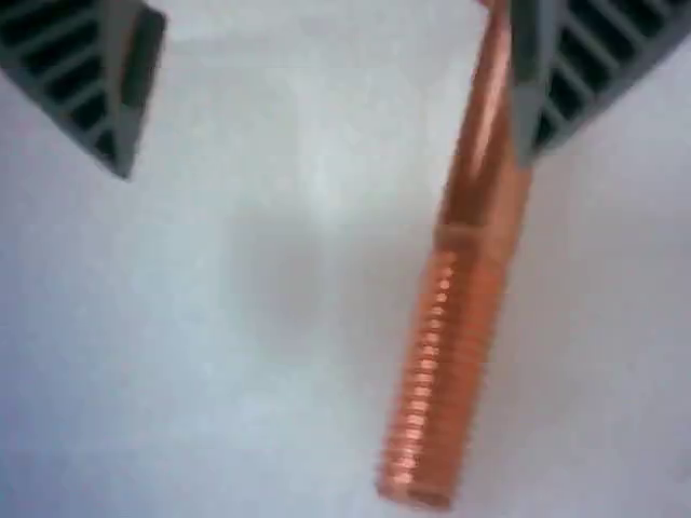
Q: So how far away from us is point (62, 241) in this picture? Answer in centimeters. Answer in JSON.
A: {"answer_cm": 14.3}
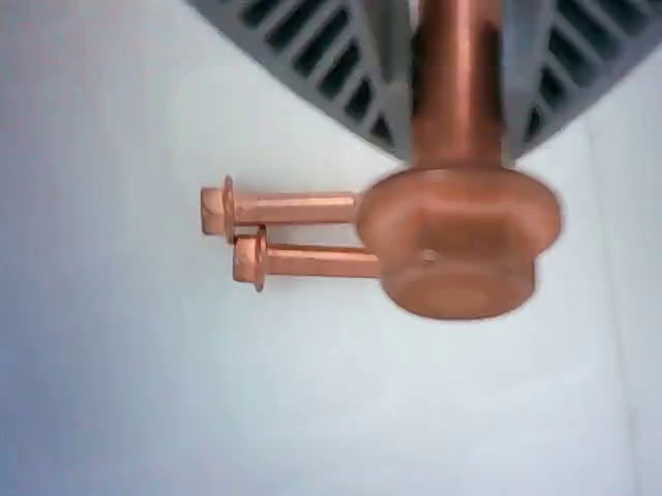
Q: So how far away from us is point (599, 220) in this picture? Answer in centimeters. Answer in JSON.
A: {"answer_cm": 29.7}
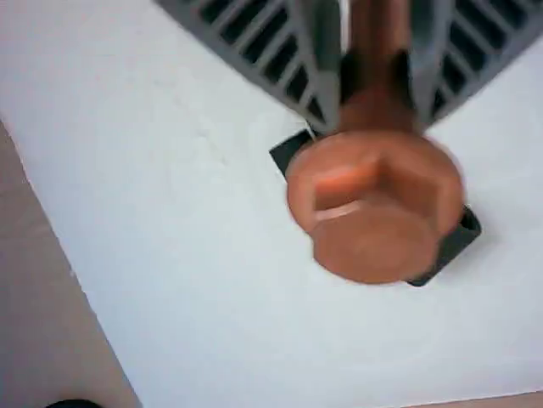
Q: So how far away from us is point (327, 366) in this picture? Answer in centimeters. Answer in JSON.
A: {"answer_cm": 36.6}
